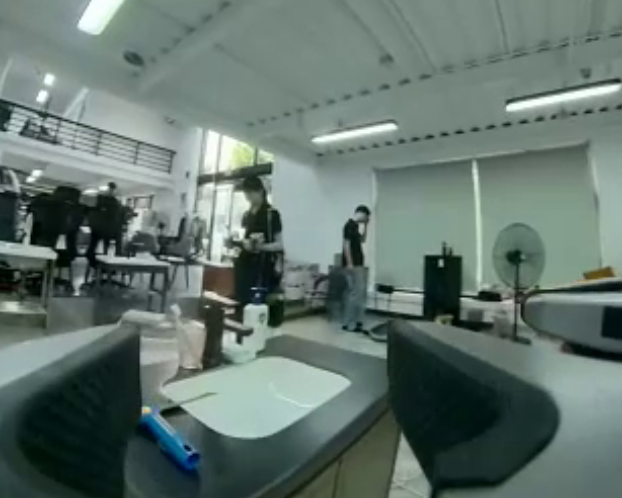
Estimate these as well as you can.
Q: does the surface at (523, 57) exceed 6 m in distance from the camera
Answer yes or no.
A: no
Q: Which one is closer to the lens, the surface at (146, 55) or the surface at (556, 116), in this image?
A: the surface at (146, 55)
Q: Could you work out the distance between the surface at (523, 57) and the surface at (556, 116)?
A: 1.95 m
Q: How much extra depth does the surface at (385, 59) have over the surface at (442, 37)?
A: 0.46 m
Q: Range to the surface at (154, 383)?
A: 0.70 m
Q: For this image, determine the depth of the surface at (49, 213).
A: 2.66 m
